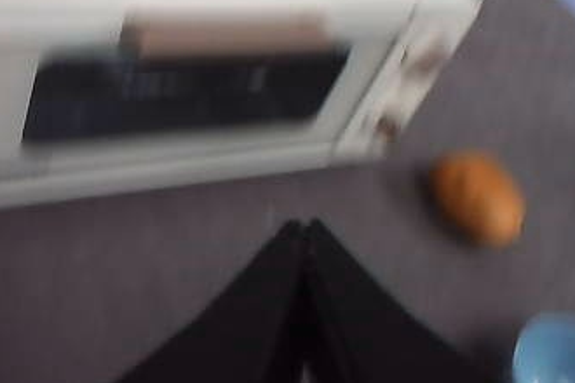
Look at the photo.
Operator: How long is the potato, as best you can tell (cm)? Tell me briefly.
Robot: 9.3 centimetres, roughly.
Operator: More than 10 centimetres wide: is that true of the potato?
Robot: No
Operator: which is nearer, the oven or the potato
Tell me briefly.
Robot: the oven
